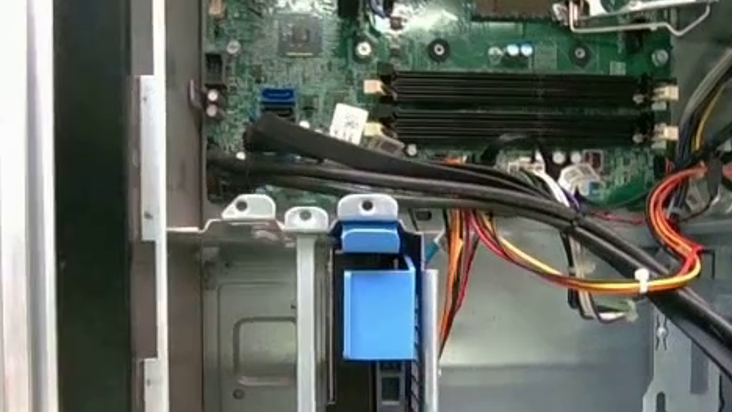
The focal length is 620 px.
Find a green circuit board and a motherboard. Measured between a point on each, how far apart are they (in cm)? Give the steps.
Green circuit board: at (276, 33), depth: about 31.4 cm
Motherboard: at (398, 25), depth: about 31.6 cm
Offset across the image: about 6.2 cm
Depth offset = 31.6 - 31.4 = 0.2 cm
Total distance = sqrt(offset across the image^2 + depth offset^2) = sqrt(6.2^2 + 0.2^2) = 6.2 cm
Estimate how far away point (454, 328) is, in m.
0.342
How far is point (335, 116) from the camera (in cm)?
24.7
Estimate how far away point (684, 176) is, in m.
0.297
